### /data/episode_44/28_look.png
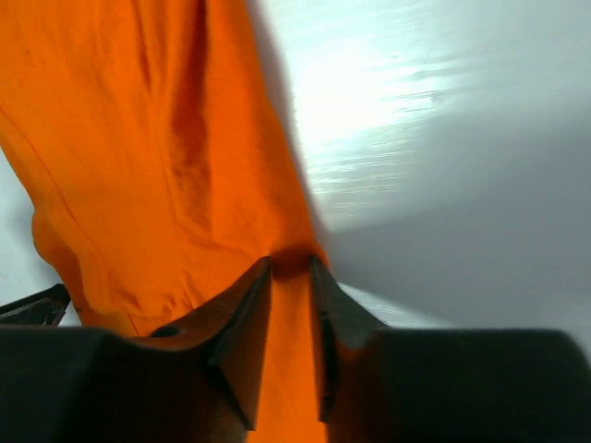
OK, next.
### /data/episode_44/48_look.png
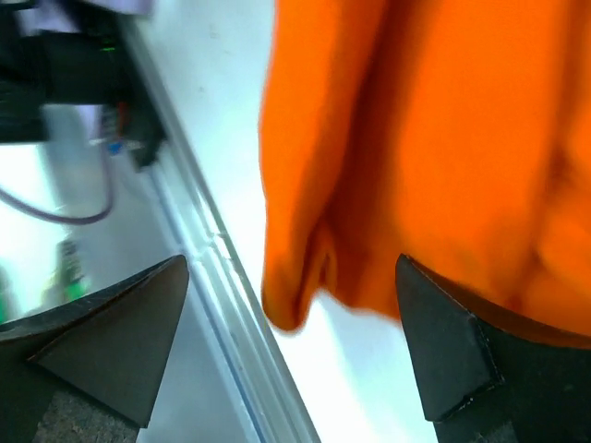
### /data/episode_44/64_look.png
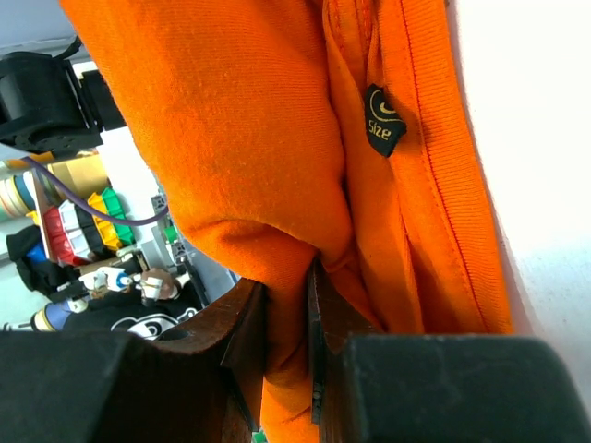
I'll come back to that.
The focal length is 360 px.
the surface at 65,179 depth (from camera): 233.3 cm.
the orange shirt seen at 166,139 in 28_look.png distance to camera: 14.9 cm.
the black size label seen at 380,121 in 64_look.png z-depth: 9.6 cm.
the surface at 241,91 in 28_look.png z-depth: 13.0 cm.
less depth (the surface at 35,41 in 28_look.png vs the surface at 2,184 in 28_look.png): The surface at 35,41 in 28_look.png.
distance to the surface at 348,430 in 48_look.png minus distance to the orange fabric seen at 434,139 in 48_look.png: 8.0 cm.
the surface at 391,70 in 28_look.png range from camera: 10.5 cm.
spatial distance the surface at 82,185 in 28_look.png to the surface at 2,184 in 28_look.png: 12.0 cm.
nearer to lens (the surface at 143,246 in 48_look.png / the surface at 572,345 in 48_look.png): The surface at 572,345 in 48_look.png.
